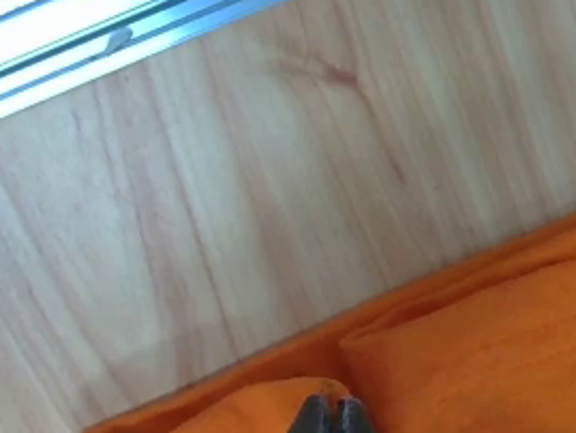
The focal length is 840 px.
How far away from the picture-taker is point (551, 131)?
0.180 metres

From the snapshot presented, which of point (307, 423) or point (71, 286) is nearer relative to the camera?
point (307, 423)

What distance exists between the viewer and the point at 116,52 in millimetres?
178

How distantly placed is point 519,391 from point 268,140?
0.079m

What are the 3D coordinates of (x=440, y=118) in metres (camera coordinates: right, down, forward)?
(0.032, -0.020, 0.179)

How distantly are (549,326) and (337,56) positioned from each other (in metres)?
0.074

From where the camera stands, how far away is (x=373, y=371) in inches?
7.07

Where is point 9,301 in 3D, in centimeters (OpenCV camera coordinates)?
(-6.0, 1.8, 18.2)

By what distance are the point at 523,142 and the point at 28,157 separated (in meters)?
0.104

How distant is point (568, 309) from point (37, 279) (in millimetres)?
116

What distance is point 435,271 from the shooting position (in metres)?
0.184

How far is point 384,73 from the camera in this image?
0.178 meters

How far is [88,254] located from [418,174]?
7.2 centimetres

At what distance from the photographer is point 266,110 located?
178mm

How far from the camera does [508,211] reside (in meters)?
0.182

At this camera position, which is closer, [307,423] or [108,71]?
[307,423]

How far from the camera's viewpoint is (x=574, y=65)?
17.9 centimetres

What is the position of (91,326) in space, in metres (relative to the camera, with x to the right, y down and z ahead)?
(-0.043, 0.024, 0.183)

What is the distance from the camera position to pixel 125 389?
18.5 cm
